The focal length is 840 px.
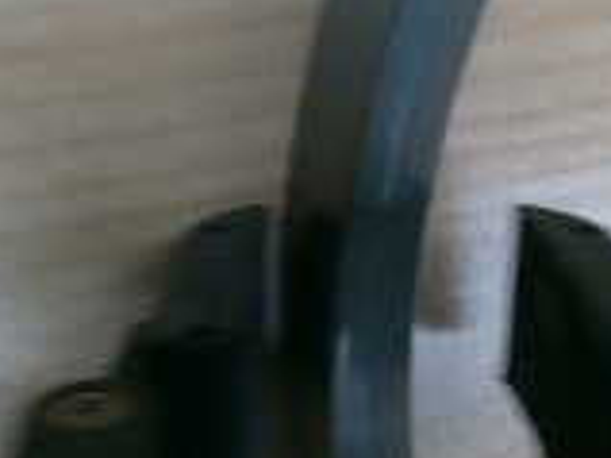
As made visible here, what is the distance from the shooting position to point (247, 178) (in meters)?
0.102

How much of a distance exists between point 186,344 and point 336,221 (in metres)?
0.022

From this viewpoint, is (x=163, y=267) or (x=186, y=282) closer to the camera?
(x=186, y=282)

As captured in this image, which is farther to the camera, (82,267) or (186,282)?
(82,267)

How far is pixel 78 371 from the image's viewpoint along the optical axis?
106 mm

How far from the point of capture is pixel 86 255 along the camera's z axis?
0.103 m

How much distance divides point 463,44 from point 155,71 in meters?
0.038

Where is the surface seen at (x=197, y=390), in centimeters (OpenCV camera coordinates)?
(-0.9, 1.4, 7.1)

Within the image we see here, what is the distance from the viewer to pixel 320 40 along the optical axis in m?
0.101

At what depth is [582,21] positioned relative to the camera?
11.3cm

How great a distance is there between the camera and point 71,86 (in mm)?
99

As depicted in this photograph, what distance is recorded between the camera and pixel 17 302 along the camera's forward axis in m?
0.102

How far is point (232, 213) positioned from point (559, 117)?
4.9cm

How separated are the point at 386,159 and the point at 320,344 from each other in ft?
0.065

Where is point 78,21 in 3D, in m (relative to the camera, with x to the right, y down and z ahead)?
(-0.027, -0.024, 0.098)

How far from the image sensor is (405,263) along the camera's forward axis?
87mm

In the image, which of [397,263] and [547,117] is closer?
[397,263]

